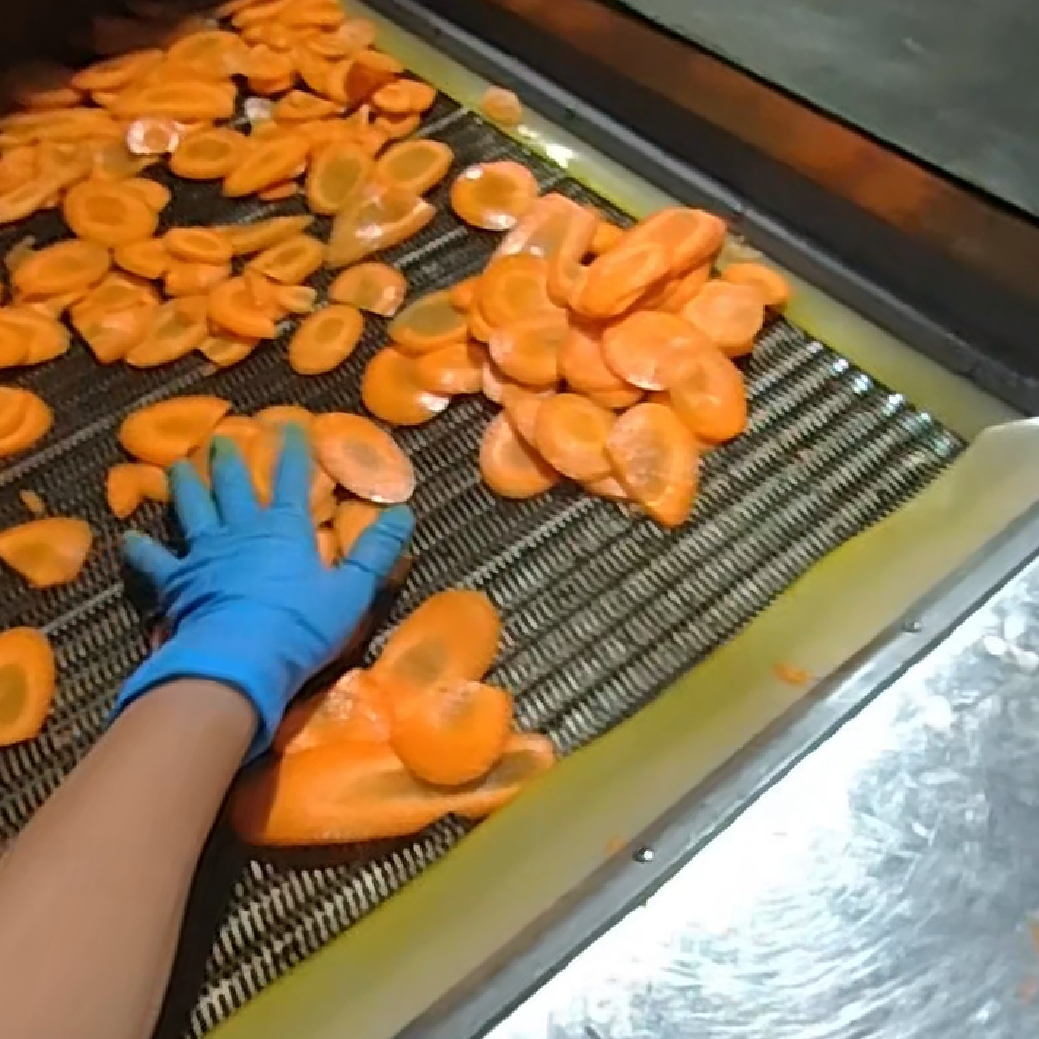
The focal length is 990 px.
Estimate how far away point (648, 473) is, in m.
0.54
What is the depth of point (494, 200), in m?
0.70
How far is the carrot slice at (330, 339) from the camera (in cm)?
62.5
